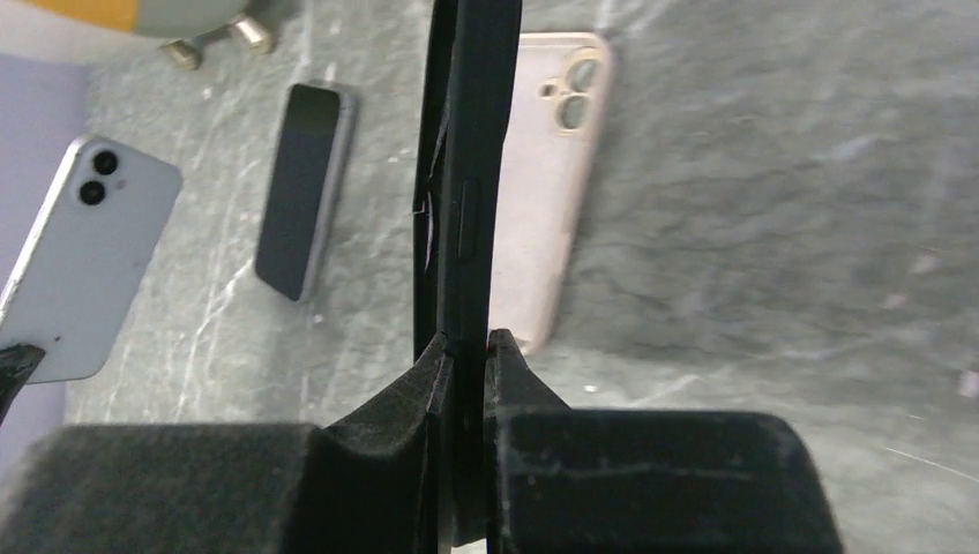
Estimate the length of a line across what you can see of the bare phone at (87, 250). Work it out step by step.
True span ≈ 14.5 cm
Opposite edges: (29, 382), (133, 148)
Apparent span = √((133 − 29)² + (382 − 148)²) = 256 px
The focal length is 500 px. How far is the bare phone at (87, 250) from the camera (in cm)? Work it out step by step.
Depth = focal length × true span / apparent span = 500 × 14.5 / 256 = 28.3 cm
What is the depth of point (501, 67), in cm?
10.2
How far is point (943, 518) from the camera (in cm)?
15.7
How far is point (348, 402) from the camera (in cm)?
32.1
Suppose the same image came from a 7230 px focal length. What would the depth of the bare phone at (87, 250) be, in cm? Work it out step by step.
Depth = focal length × true span / apparent span = 7230 × 14.5 / 256 = 409.5 cm
